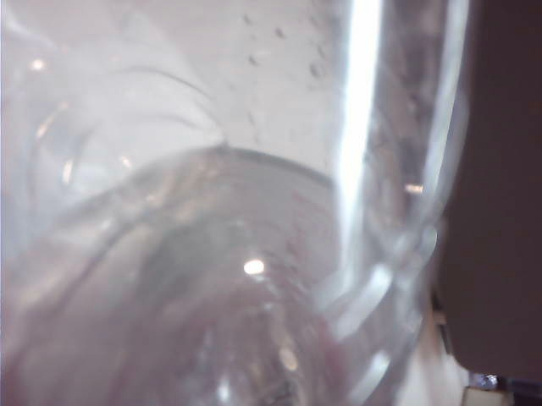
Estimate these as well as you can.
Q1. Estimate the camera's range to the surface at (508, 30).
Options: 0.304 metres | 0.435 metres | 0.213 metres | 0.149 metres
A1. 0.435 metres

